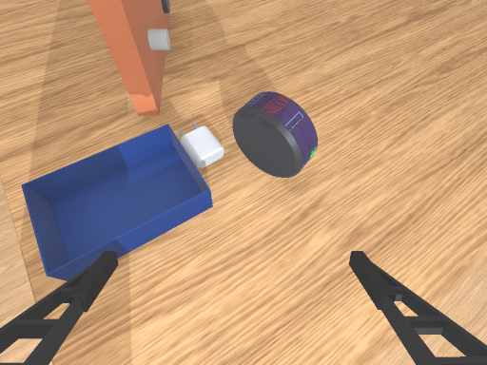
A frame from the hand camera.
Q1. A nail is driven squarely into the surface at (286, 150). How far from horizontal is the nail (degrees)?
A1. 1 degree

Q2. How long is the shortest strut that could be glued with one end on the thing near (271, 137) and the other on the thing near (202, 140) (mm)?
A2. 16 mm

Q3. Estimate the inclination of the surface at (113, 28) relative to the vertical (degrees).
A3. 0 degrees

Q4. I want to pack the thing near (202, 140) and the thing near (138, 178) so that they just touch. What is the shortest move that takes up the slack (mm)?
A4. 5 mm

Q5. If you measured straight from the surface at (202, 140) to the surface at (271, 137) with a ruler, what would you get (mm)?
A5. 87 mm

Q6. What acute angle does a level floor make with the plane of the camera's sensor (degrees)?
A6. 29 degrees

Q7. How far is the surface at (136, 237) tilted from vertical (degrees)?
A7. 0 degrees

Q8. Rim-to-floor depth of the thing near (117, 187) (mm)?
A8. 37 mm

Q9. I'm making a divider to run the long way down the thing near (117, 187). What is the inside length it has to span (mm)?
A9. 136 mm

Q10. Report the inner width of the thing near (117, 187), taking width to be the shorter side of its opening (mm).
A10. 87 mm

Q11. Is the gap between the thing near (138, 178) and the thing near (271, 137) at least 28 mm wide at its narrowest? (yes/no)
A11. yes

